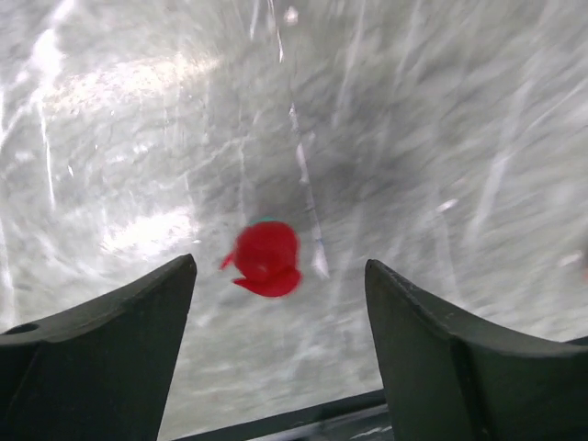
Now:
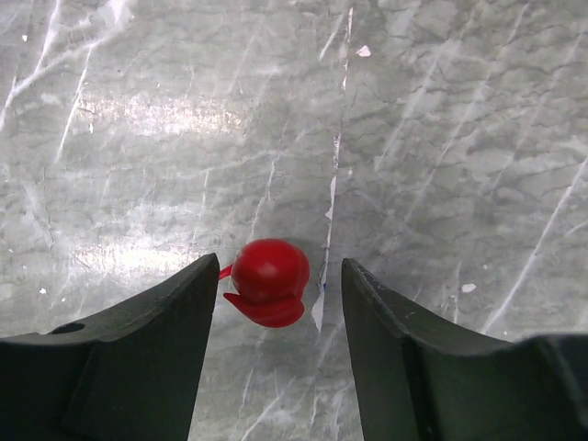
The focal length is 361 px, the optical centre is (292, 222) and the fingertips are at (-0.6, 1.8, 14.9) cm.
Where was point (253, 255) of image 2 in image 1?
[246, 245]
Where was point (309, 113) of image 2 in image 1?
[258, 94]
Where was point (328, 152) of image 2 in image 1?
[287, 124]
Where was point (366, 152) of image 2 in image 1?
[322, 113]
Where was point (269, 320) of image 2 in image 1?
[276, 292]
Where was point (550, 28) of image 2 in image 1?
out of view
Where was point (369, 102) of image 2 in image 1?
[311, 63]
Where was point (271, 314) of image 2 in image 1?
[276, 288]
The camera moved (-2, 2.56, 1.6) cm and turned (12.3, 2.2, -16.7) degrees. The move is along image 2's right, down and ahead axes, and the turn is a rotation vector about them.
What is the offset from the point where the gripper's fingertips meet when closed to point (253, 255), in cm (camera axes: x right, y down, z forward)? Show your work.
Same point in image 1: (246, 245)
Lens distortion: small
Corrected for the turn = (246, 245) rotated by (-12.3, -2.2, 16.7) degrees = (214, 307)
Disparity in y = 307 − 255 = 52 px
Pixels from centre = 307 − 222 = 85 px
Depth = (focal length × move down − pixels from centre × move ahead) ÷ disparity = (361 × 2.56 − 85 × 1.6) ÷ 52 = (924.16 − 136) ÷ 52 = 788.16 ÷ 52 = 15.2 cm
Right of the camera = (x − centre x) × depth ÷ focal length = (253 − 292) × 15.2 ÷ 361 = -1.6 cm
Down from the camera = (y − centre y) × depth ÷ focal length = (255 − 222) × 15.2 ÷ 361 = 1.4 cm
From the fingertips = (right, down, depth) − fingertips = (-1.6, 1.4, 15.2) − (-0.6, 1.8, 14.9) = (-1.0, -0.4, 0.3) cm
Is that point where the fingertips would close? yes
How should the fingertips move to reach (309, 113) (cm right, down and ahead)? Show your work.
Same point in image 1: (258, 94)
Lens distortion: small
Corrected for the turn = (258, 94) rotated by (-12.3, -2.2, 16.7) degrees = (272, 169)
Disparity in y = 169 − 113 = 56 px
Pixels from centre = 169 − 222 = -53 px
Depth = (focal length × move down − pixels from centre × move ahead) ÷ disparity = (361 × 2.56 − (-53) × 1.6) ÷ 56 = (924.16 − (-84.8)) ÷ 56 = 1008.96 ÷ 56 = 18.0 cm
Right of the camera = (x − centre x) × depth ÷ focal length = (309 − 292) × 18.0 ÷ 361 = 0.8 cm
Down from the camera = (y − centre y) × depth ÷ focal length = (113 − 222) × 18.0 ÷ 361 = -5.4 cm
From the fingertips = (right, down, depth) − fingertips = (0.8, -5.4, 18.0) − (-0.6, 1.8, 14.9) = (1.4, -7.2, 3.1) cm
Is that point where the fingertips would close? no
